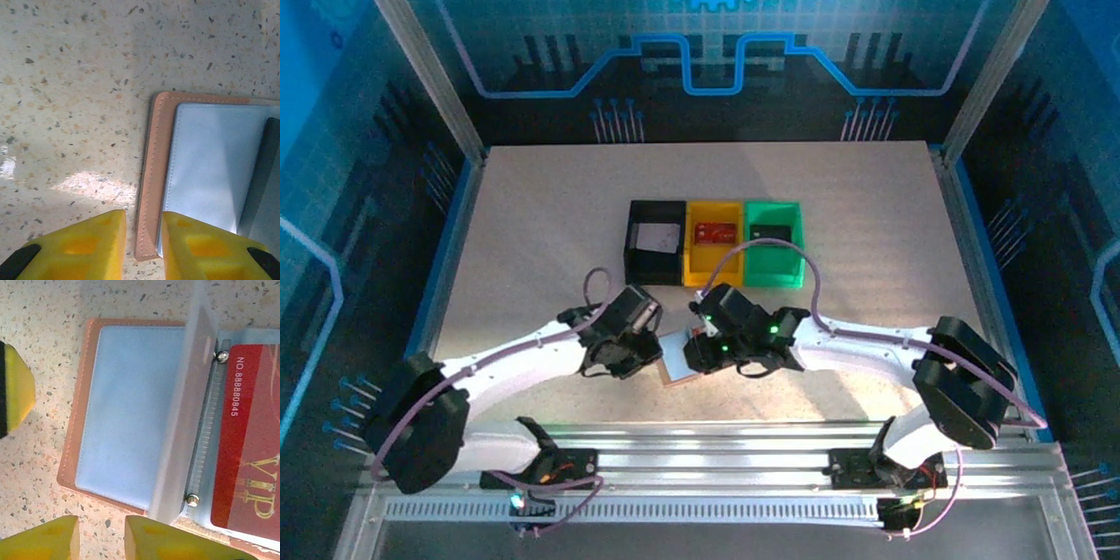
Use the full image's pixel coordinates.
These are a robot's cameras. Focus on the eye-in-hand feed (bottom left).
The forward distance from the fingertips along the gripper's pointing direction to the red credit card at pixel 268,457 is 4cm.
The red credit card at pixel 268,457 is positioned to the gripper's right.
